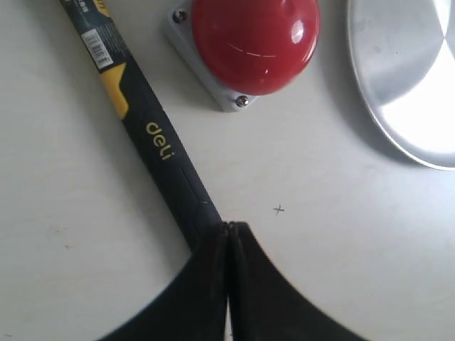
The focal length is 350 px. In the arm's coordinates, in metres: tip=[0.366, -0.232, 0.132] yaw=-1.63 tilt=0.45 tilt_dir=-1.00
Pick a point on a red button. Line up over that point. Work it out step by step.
Red button: at (255, 42)
Going straight down, the gripper lands at: (160, 182)
Gap right in the image: about 0.051 m
Gap up in the image: about 0.090 m
Image right, in the arm's axes = (cos(yaw), sin(yaw)) = (cos(-1.63), sin(-1.63)) = (-0.059, -0.998)
Image up, in the arm's axes = (-sin(yaw), cos(yaw)) = (0.998, -0.059)
Move = gap right * image right + gap up * image up = 0.051 * (-0.059, -0.998) + 0.090 * (0.998, -0.059) = (0.087, -0.056) m
New position = tip + move = (0.366, -0.232) + (0.087, -0.056) = (0.453, -0.288) m
Distance to move = sqrt(0.087^2 + (-0.056)^2) = 0.103 m
Lined up before moving (within 0.02 m)? 0.103 >= 0.02, so no
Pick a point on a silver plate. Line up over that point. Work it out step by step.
Silver plate: at (412, 79)
Going straight down, the gripper lands at: (160, 182)
Gap right in the image: about 0.244 m
Gap up in the image: about 0.083 m
Image right, in the arm's axes = (cos(yaw), sin(yaw)) = (cos(-1.63), sin(-1.63)) = (-0.059, -0.998)
Image up, in the arm's axes = (-sin(yaw), cos(yaw)) = (0.998, -0.059)
Move = gap right * image right + gap up * image up = 0.244 * (-0.059, -0.998) + 0.083 * (0.998, -0.059) = (0.068, -0.248) m
New position = tip + move = (0.366, -0.232) + (0.068, -0.248) = (0.434, -0.480) m
Distance to move = sqrt(0.068^2 + (-0.248)^2) = 0.257 m
Lined up before moving (within 0.02 m)? 0.257 >= 0.02, so no
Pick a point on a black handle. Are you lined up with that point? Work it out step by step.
Black handle: at (153, 138)
Going straight down, the gripper lands at: (160, 182)
Gap right in the image: about -0.005 m
Gap up in the image: about 0.031 m
Image right, in the arm's axes = (cos(yaw), sin(yaw)) = (cos(-1.63), sin(-1.63)) = (-0.059, -0.998)
Image up, in the arm's axes = (-sin(yaw), cos(yaw)) = (0.998, -0.059)
Move = gap right * image right + gap up * image up = -0.005 * (-0.059, -0.998) + 0.031 * (0.998, -0.059) = (0.031, 0.003) m
New position = tip + move = (0.366, -0.232) + (0.031, 0.003) = (0.397, -0.229) m
Distance to move = sqrt(0.031^2 + 0.003^2) = 0.031 m
Lined up (within 0.02 m)? 0.031 >= 0.02, so no
